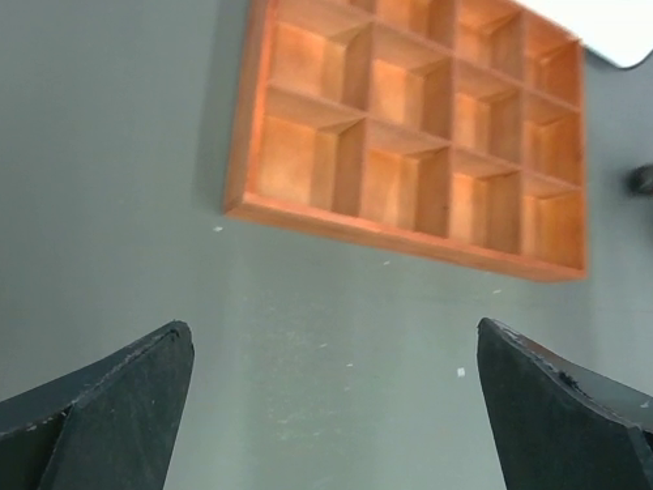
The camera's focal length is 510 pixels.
<question>Does the camera see pixel column 265, row 203 at a greater distance than pixel column 545, row 306? Return a boolean.</question>
<answer>False</answer>
<question>At what distance from the camera does pixel column 375, row 105 appear? Round it.</question>
<answer>0.45 metres</answer>
<question>I'd like to know which is nearer the camera: pixel column 301, row 478 or pixel column 387, row 324.</question>
<answer>Pixel column 301, row 478</answer>
<question>distance camera pixel column 93, row 352
Round it.</question>
<answer>0.32 metres</answer>
<question>depth from camera for pixel column 465, row 484
Round it.</question>
<answer>0.44 metres</answer>
